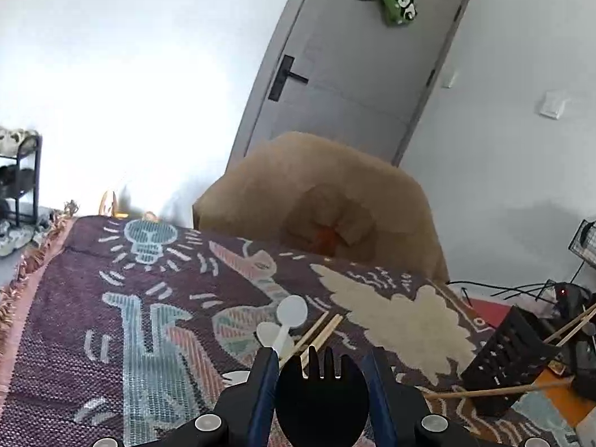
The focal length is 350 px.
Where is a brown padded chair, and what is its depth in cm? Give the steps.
Position in the image: (316, 196)
Edges: (223, 174), (434, 223)
Size in the image = √((434 − 223)² + (223 − 174)²) = 217 px
Physical size ≈ 49.1 cm
Depth = focal length × physical size ÷ size in the image = 350 × 49.1 ÷ 217 = 79.2 cm
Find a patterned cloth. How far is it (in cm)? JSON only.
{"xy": [90, 383], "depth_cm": 22.7}
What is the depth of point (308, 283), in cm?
49.8
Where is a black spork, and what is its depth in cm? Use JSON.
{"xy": [320, 417], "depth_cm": 10.4}
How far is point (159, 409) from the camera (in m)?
0.240
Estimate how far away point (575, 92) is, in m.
0.868
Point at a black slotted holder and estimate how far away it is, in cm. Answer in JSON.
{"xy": [509, 360], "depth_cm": 36.0}
